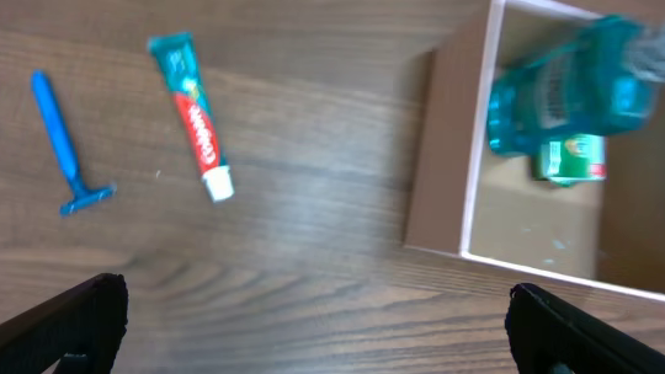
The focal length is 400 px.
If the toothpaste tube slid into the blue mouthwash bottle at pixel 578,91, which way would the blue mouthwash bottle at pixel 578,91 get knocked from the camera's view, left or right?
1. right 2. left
1
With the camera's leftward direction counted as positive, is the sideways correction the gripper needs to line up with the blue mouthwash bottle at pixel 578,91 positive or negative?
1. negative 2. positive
1
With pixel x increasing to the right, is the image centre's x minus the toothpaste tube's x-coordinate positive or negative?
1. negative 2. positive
2
